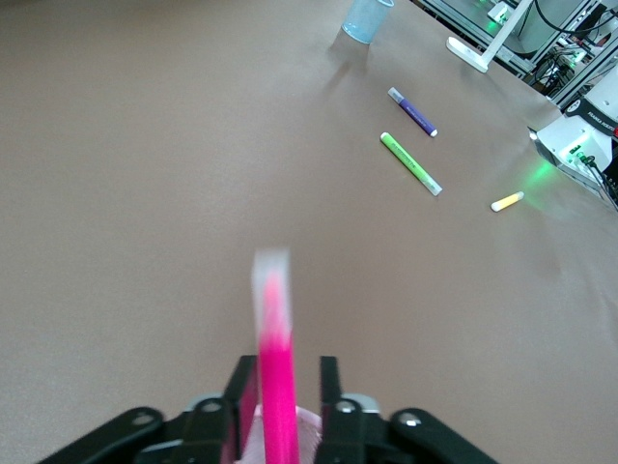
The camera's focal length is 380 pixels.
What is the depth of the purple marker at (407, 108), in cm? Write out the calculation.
Physical span ≈ 13.3 cm
Endpoints: (389, 90), (436, 135)
Span in pixels = sqrt((436 - 389)^2 + (135 - 90)^2) = 65 px
Depth = focal length * physical span / span in pixels = 380 * 13.3 / 65 = 77.8 cm
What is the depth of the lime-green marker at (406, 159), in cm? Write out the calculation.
Physical span ≈ 12.9 cm
Endpoints: (382, 134), (438, 192)
Span in pixels = sqrt((438 - 382)^2 + (192 - 134)^2) = 81 px
Depth = focal length * physical span / span in pixels = 380 * 12.9 / 81 = 60.5 cm
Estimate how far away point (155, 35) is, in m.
0.502
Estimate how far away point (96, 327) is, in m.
0.250
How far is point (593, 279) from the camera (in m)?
0.651
